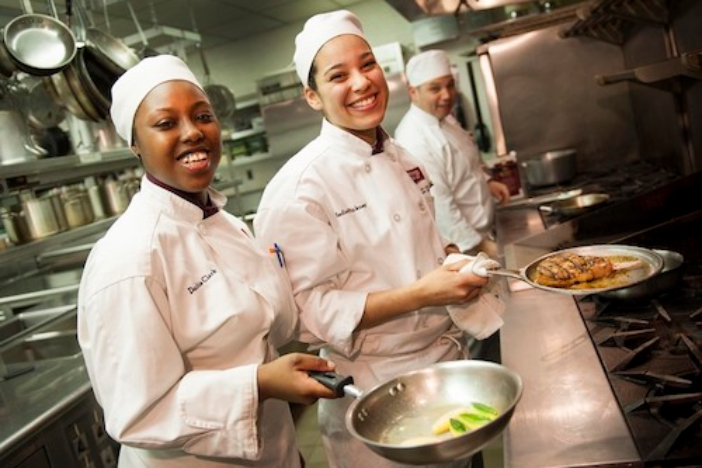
Which sits in front relative to the camera, the towel in hand seen at (482, 305) or the white chef hat seen at (142, 87)? Return JSON.
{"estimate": "white chef hat"}

